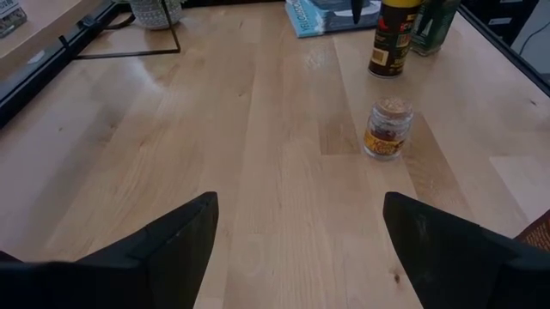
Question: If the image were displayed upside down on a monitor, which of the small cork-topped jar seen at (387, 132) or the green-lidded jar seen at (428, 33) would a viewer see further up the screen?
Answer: the small cork-topped jar

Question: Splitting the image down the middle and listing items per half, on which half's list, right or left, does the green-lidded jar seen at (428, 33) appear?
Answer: right

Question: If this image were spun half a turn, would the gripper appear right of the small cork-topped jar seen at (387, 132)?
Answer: yes

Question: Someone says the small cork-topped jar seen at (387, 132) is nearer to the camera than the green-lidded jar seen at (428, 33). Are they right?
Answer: yes

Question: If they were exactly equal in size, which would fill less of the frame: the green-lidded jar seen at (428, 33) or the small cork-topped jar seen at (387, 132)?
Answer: the green-lidded jar

